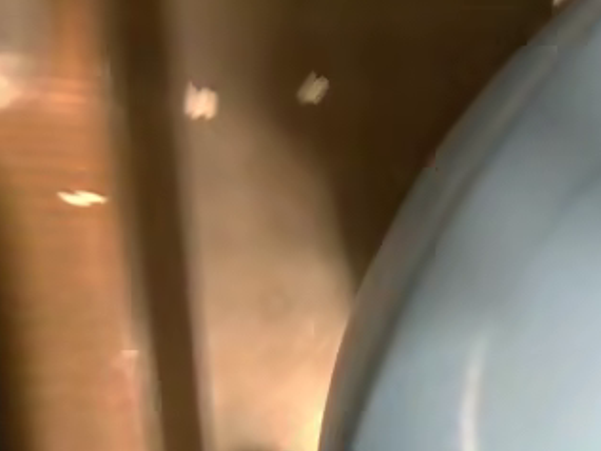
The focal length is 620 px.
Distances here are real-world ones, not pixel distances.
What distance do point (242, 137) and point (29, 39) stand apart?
0.06m

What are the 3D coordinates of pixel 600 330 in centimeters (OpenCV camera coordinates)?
(6.1, 2.1, 12.3)

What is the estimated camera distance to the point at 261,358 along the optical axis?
16.6 cm

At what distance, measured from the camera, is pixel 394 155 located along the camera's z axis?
0.15 metres

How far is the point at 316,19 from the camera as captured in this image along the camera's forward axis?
0.15m

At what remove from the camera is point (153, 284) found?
164mm

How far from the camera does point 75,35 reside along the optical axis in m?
0.15

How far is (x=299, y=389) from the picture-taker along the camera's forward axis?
0.546 ft

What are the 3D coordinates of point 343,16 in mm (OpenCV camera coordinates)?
(10, -48, 145)

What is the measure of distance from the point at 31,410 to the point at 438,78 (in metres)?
0.14

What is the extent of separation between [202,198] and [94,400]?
0.07 m

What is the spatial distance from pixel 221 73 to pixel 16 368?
102 mm

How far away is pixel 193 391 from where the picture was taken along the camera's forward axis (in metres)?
0.17

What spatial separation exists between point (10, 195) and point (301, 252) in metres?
0.08

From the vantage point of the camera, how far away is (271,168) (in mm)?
154

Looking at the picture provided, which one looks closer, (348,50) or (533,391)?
(533,391)

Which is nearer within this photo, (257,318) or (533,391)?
(533,391)

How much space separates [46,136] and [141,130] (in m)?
0.03

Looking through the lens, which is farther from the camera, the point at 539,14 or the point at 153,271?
the point at 153,271

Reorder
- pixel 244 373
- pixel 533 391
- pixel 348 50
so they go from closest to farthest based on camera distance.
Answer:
pixel 533 391 < pixel 348 50 < pixel 244 373

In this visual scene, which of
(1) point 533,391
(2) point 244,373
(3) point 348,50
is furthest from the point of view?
(2) point 244,373

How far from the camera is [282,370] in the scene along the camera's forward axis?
0.17 m

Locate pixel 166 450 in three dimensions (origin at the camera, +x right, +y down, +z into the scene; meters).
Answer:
(-0.039, 0.065, 0.175)
